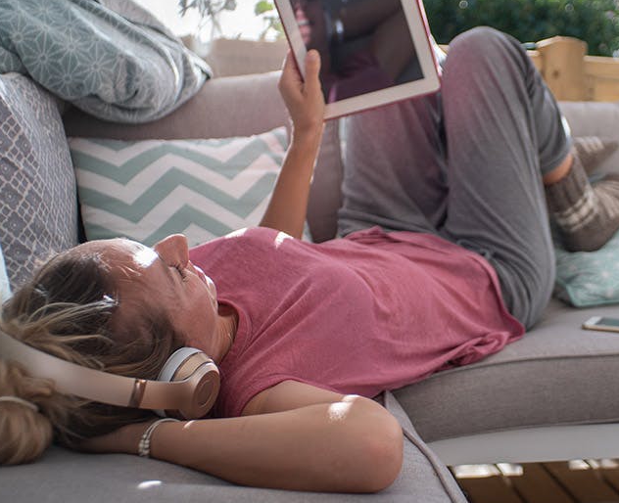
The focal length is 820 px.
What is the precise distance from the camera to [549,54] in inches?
106

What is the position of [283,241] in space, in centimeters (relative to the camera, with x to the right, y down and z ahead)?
(-4, -2, 136)

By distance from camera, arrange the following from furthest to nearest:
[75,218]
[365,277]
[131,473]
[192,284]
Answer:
1. [75,218]
2. [365,277]
3. [192,284]
4. [131,473]

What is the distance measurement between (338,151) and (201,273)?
0.89 m

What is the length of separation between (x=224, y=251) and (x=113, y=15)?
75cm

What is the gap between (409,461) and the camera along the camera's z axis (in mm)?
1019

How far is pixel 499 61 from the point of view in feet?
5.61

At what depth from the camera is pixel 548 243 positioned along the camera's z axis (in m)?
1.70

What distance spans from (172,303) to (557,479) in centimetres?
138

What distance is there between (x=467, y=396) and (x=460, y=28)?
4.88 metres

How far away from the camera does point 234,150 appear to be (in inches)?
70.4

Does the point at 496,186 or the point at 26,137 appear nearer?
the point at 26,137

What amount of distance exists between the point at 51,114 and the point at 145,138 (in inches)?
10.6

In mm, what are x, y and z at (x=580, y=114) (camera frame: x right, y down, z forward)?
(741, -376, 2175)

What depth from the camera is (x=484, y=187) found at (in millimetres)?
1692

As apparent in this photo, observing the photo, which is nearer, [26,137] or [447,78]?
[26,137]

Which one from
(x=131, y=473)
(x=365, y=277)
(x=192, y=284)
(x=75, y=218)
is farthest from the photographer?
(x=75, y=218)

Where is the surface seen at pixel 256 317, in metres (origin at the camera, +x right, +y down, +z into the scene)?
(-0.08, 0.10, 1.22)

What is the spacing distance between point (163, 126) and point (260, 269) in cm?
72

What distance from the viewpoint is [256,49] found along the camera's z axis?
2314mm

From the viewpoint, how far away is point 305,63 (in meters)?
1.56

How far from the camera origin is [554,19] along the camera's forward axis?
5430 mm

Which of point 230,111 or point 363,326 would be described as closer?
point 363,326
